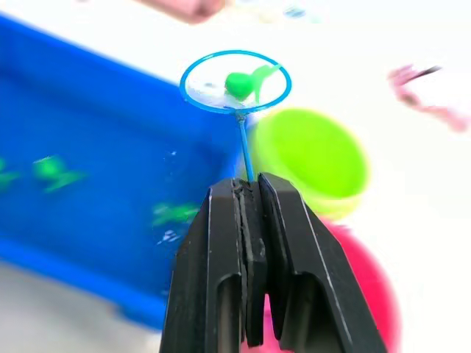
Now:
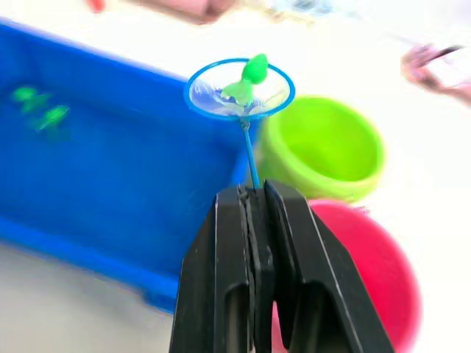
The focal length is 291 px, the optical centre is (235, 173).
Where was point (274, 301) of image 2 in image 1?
on the gripper
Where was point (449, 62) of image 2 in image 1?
[429, 83]
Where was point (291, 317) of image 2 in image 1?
on the gripper
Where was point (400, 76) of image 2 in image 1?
[384, 92]
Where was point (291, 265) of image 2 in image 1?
on the gripper
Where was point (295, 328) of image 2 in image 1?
on the gripper
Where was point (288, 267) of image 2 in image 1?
on the gripper
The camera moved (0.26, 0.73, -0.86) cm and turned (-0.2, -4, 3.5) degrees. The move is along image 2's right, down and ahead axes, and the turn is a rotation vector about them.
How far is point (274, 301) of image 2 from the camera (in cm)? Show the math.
Same point in image 1: it moves with the camera, so can't triangulate
Depth by eye ≈ 6.6 cm
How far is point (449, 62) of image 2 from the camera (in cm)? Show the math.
Same point in image 1: (429, 83)
Lens distortion: small
Without the rotation = (429, 83) rotated by (0.2, 4, -3.5) degrees = (454, 64)
Shift in x = 454 - 449 = 5 px, too small to triangulate
Depth by eye ≈ 55.2 cm
